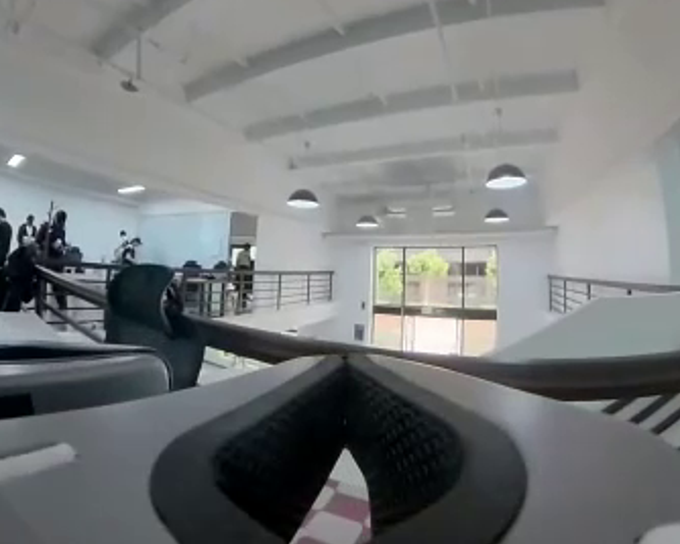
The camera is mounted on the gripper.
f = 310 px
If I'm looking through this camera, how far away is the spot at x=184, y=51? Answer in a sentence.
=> Along the camera's viewing axis, the spot at x=184, y=51 is 2.96 m out.
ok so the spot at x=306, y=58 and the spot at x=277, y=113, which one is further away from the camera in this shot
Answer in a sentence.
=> Between the spot at x=277, y=113 and the spot at x=306, y=58, the one that lies farther from the camera is the spot at x=277, y=113.
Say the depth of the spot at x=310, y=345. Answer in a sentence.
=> From where the picture was taken, the spot at x=310, y=345 is about 0.72 m away.
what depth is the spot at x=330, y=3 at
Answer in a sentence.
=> The distance from the camera to the spot at x=330, y=3 is 2.31 m.
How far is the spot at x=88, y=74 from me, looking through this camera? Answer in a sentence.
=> Relative to the camera, the spot at x=88, y=74 sits at a depth of 2.81 m.
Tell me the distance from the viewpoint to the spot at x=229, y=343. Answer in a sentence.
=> In this image, the depth of the spot at x=229, y=343 is roughly 0.79 m.
